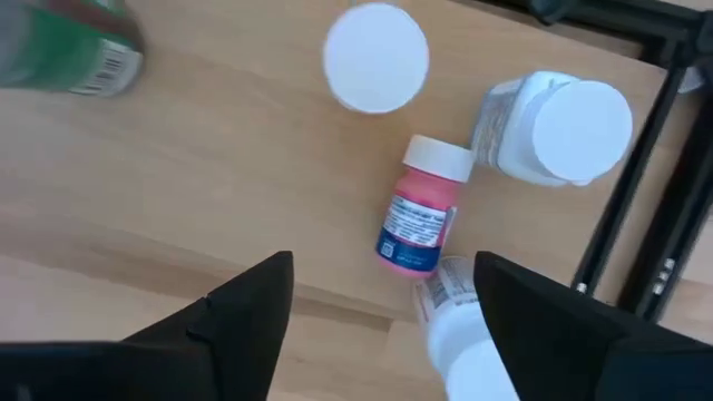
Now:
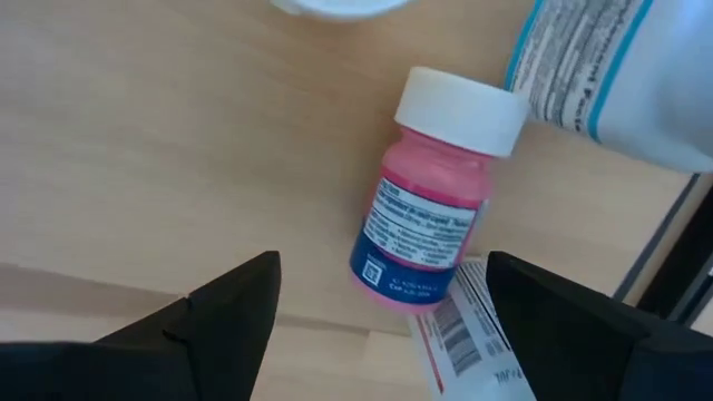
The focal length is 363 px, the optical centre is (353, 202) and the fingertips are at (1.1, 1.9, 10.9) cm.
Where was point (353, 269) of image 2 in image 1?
[376, 249]
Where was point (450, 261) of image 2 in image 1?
[433, 242]
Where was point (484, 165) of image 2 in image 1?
[452, 186]
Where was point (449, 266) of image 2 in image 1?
[432, 246]
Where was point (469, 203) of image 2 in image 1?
[443, 207]
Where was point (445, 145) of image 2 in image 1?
[429, 175]
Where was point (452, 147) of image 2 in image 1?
[433, 176]
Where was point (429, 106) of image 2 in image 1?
[420, 154]
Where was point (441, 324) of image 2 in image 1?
[431, 290]
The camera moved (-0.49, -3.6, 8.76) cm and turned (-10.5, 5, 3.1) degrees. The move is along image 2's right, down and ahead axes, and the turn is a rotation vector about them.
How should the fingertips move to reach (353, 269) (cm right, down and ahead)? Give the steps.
Same point in image 1: (376, 249)
Lens distortion: small
With the camera's turn undone = (376, 249) rotated by (10.5, -5, -3.1) degrees = (345, 182)
Disparity in y = 182 - 269 = -87 px
Pixels from centre = 182 - 202 = -20 px
Depth = (focal length * move down - pixels from centre * move ahead) / disparity = (363 * (-3.6) - (-20) * 8.76) / (-87) = (-1306.8 - (-175.2)) / (-87) = -1131.6 / (-87) = 13.0 cm
Right of the camera = (x - centre x) * depth / focal length = (353 - 353) * 13.0 / 363 = 0.0 cm
Down from the camera = (y - centre y) * depth / focal length = (269 - 202) * 13.0 / 363 = 2.4 cm
From the fingertips = (right, down, depth) - fingertips = (0.0, 2.4, 13.0) - (1.1, 1.9, 10.9) = (-1.1, 0.5, 2.1) cm
Is that point where the fingertips would close? no
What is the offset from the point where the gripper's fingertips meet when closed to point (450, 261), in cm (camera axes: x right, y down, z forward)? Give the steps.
Same point in image 1: (433, 242)
Lens distortion: small
With the camera's turn undone = (433, 242) rotated by (10.5, -5, -3.1) degrees = (400, 172)
Disparity in y = 172 - 261 = -89 px
Pixels from centre = 172 - 202 = -30 px
Depth = (focal length * move down - pixels from centre * move ahead) / disparity = (363 * (-3.6) - (-30) * 8.76) / (-89) = (-1306.8 - (-262.8)) / (-89) = -1044 / (-89) = 11.7 cm
Right of the camera = (x - centre x) * depth / focal length = (450 - 353) * 11.7 / 363 = 3.1 cm
Down from the camera = (y - centre y) * depth / focal length = (261 - 202) * 11.7 / 363 = 1.9 cm
From the fingertips = (right, down, depth) - fingertips = (3.1, 1.9, 11.7) - (1.1, 1.9, 10.9) = (2.0, 0.0, 0.8) cm
Is that point where the fingertips would close? maybe
